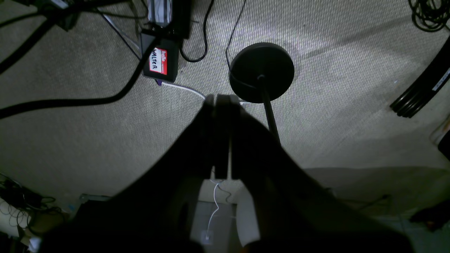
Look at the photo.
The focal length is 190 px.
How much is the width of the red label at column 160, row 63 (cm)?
I'd estimate 4.9 centimeters.
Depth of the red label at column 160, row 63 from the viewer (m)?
It's 0.533 meters away.
